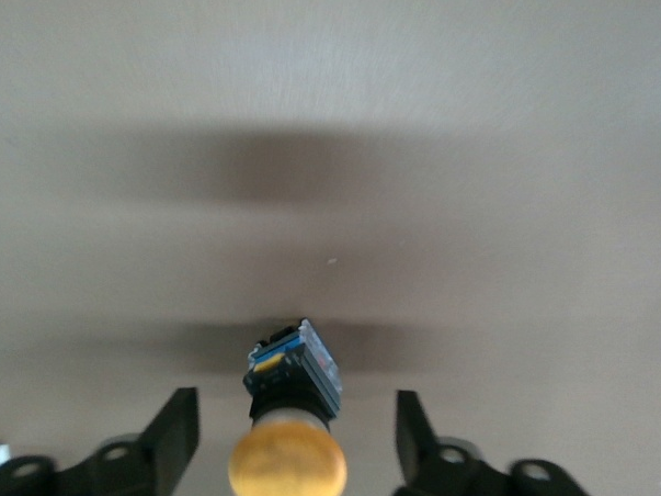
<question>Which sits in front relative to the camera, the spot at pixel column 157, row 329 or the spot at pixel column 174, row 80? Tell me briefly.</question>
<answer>The spot at pixel column 174, row 80 is in front.</answer>
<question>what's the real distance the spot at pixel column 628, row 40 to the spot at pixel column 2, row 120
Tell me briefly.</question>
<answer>About 0.263 m.</answer>
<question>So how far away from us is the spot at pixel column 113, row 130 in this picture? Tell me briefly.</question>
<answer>Roughly 0.178 m from the viewpoint.</answer>
